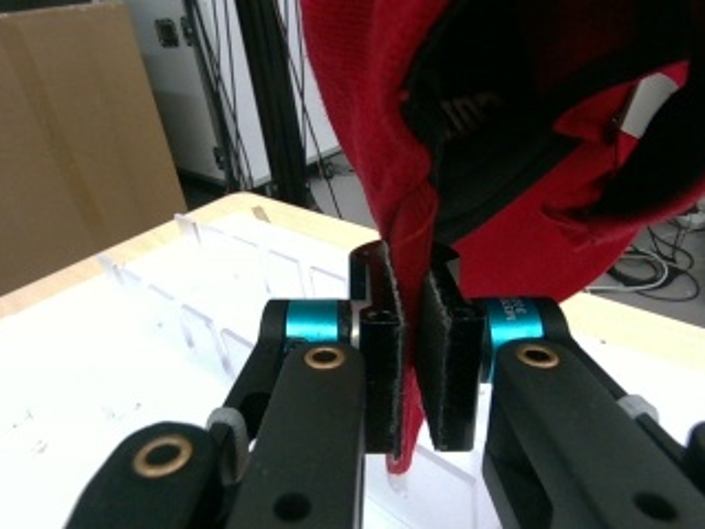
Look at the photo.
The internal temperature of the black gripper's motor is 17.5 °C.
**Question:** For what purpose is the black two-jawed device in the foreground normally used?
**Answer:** It is normally used for grasping and holding objects.

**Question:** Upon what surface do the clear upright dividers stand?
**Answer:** A white tabletop with a wood-coloured edge

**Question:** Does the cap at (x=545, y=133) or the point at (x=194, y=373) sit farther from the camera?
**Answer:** point at (x=194, y=373)

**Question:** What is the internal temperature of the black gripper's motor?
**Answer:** 17.5 °C

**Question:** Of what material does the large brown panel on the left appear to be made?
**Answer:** It appears to be made of cardboard.

